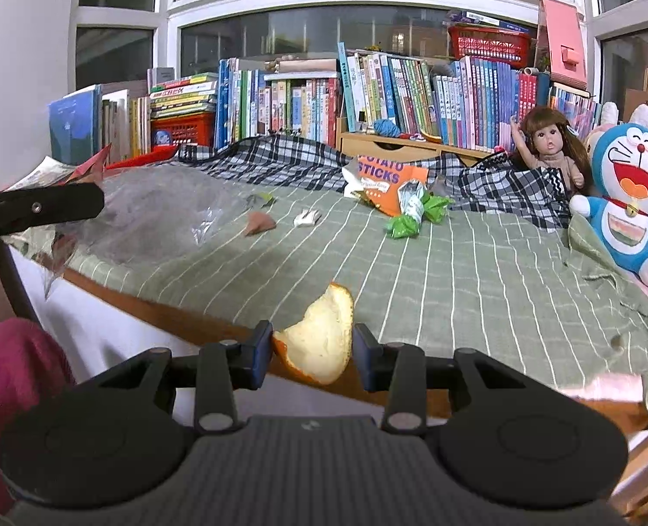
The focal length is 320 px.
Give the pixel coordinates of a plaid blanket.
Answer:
(271, 161)

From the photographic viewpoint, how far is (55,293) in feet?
1.699

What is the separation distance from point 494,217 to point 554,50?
1.716ft

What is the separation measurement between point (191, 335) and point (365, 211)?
0.314 metres

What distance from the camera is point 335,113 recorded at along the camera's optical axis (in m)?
0.759

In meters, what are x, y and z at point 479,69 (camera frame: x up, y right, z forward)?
(0.462, 0.381, 0.614)

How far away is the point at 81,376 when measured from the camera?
0.691m

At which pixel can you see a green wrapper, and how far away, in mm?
[414,218], 420 mm

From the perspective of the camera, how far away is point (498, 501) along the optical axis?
3.4 cm

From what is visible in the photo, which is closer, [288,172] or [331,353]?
[331,353]

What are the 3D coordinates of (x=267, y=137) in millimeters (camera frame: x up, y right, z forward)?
(329, -147, 799)

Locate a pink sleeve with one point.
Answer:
(15, 365)

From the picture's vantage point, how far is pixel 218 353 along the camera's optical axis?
0.086m

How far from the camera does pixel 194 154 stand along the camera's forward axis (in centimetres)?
81.3

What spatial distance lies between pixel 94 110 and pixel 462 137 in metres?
0.918

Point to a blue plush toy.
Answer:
(631, 200)

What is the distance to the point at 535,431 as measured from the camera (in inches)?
1.87

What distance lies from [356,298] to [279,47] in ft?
3.496

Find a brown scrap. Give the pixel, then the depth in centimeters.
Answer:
[258, 225], 42.0 centimeters

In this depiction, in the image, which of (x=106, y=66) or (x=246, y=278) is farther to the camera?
(x=106, y=66)

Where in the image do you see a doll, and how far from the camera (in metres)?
(549, 144), 0.510 metres

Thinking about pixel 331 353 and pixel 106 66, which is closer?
pixel 331 353

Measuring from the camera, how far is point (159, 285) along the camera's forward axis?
303 mm
